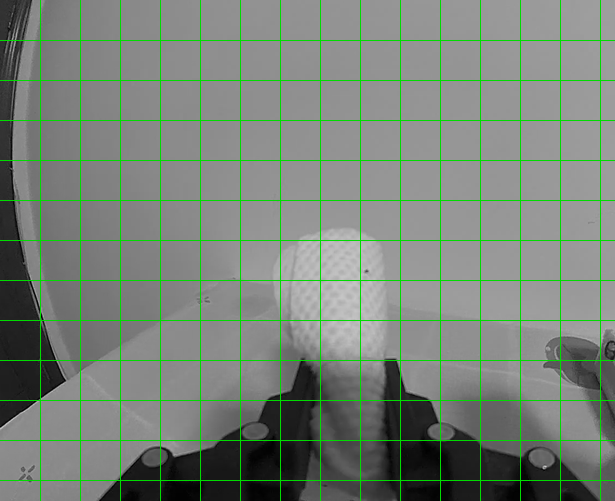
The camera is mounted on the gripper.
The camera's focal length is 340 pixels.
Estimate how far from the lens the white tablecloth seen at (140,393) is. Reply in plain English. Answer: It's 22.9 centimeters away.
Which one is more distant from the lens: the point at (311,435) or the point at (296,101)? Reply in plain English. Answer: The point at (296,101).
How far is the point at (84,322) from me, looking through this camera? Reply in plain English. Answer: The camera is 79.0 centimeters from the point at (84,322).
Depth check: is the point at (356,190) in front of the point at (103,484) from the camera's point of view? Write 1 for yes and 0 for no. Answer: 0
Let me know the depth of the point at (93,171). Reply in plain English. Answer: Its depth is about 55.6 centimeters.
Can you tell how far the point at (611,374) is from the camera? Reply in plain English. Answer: Roughly 16.9 centimeters from the viewpoint.
